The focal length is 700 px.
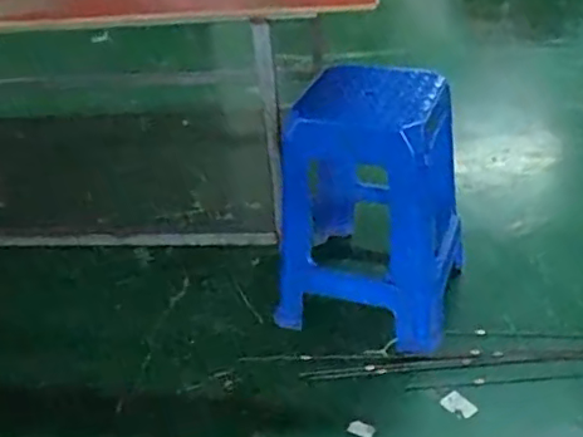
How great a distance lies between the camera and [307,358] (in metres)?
1.570

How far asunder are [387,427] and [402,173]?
524 millimetres

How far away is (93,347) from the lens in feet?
6.365

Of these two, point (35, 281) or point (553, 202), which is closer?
point (35, 281)

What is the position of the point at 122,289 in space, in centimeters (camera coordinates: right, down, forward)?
(-44.3, 18.6, 183.2)

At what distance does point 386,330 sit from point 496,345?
249 millimetres

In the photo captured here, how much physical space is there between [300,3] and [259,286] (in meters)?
0.721

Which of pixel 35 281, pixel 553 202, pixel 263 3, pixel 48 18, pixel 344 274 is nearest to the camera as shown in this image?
pixel 263 3

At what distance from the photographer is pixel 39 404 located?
1997 mm

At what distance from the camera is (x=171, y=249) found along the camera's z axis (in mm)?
1783

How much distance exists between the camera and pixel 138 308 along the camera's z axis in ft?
6.101

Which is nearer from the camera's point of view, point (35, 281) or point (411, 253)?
point (411, 253)

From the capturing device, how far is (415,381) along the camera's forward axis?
1.504m

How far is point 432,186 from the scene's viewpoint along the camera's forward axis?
5.143ft

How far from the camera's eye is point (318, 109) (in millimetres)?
1445

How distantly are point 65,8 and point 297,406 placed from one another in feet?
3.179

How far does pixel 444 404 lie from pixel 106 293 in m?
0.934

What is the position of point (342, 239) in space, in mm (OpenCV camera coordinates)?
(136, 55, 1862)

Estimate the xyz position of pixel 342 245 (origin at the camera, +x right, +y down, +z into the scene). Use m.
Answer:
(0.134, 0.071, 1.844)

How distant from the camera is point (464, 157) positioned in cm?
214.9

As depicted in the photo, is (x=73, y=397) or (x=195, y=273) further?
(x=73, y=397)

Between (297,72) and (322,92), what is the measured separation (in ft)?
3.296

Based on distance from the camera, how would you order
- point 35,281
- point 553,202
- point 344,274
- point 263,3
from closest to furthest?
point 263,3
point 344,274
point 35,281
point 553,202
